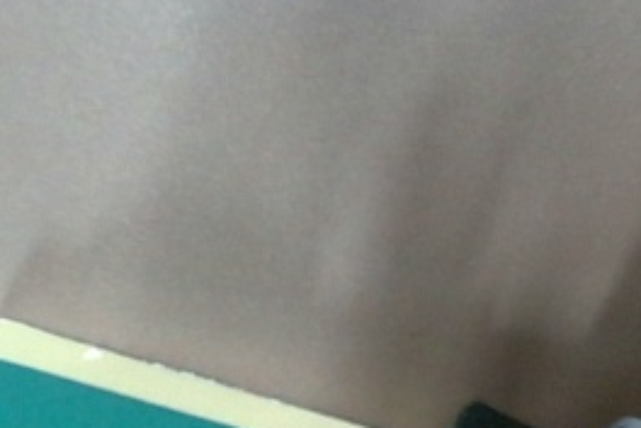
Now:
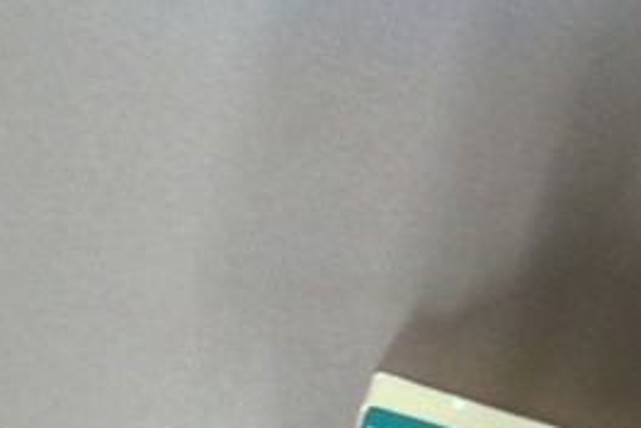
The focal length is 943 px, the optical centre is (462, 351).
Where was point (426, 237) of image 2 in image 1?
[38, 155]
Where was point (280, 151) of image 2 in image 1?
out of view
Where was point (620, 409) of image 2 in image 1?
[286, 361]
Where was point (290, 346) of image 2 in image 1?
out of view
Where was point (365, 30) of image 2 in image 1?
out of view
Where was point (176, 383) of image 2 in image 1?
out of view
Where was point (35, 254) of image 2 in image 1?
out of view
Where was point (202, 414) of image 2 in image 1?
out of view
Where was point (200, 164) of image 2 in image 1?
out of view
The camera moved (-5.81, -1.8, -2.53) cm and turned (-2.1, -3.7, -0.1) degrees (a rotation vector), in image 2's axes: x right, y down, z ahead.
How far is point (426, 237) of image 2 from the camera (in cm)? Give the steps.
Same point in image 1: (38, 155)
Lens distortion: small
With the camera's turn undone = (38, 155) rotated by (2.1, 3.7, 0.1) degrees = (106, 124)
Disparity in x = 106 - 426 = -320 px
Pixels from centre = 106 - 462 = -356 px
Depth = (focal length * move right - pixels from centre * move ahead) / disparity = (943 * (-5.81) - (-356) * (-2.53)) / (-320) = (-5478.83 - 900.68) / (-320) = -6379.51 / (-320) = 19.9 cm
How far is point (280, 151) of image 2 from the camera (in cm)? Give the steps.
Same point in image 1: out of view, so can't triangulate
Estimated depth ≈ 19.3 cm
